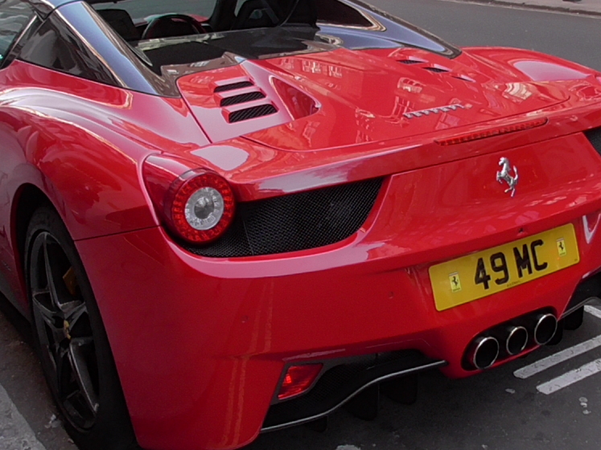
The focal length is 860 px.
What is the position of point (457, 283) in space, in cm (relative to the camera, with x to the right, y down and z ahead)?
(42, 16, 231)

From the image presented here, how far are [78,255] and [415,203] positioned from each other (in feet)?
3.05

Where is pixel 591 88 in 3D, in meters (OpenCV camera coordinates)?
(0.98, -0.46, 2.88)

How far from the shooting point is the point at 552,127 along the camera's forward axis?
251 cm

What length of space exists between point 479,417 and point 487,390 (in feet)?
0.57

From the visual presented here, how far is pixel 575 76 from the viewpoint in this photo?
9.93ft

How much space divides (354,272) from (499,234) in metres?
0.46

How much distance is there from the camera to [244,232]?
212cm

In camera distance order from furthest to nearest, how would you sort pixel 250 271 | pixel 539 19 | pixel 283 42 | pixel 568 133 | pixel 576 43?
pixel 539 19 > pixel 576 43 > pixel 283 42 > pixel 568 133 > pixel 250 271

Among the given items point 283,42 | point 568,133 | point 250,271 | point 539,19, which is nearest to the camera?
point 250,271

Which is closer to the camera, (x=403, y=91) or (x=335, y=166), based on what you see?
(x=335, y=166)

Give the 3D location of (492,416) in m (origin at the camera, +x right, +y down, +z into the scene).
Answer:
(0.62, 0.62, 2.80)

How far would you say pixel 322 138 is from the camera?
7.51ft

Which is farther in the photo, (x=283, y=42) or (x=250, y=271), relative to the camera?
(x=283, y=42)

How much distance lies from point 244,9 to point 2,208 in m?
1.38

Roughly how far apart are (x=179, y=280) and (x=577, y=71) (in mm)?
1796

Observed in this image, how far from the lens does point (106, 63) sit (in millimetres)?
2796

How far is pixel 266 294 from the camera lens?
208cm

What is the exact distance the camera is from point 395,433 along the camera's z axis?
108 inches

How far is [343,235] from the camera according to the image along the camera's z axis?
218 centimetres

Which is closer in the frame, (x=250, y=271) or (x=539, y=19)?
(x=250, y=271)

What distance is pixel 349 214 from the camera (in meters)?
2.19

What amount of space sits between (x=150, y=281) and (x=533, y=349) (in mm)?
1203
